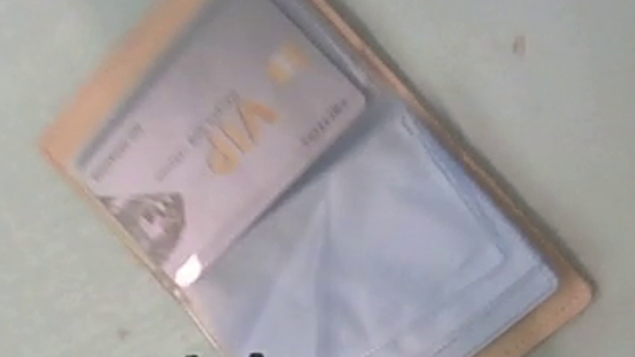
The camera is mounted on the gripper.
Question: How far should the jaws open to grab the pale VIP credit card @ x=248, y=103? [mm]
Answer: 57 mm.

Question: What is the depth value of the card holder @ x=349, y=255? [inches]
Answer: 10.7 in.

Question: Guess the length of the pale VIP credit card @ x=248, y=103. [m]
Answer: 0.085 m.

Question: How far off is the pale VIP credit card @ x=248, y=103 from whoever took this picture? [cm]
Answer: 27.0 cm.

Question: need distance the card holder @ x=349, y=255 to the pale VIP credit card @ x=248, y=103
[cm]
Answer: 5.6 cm.

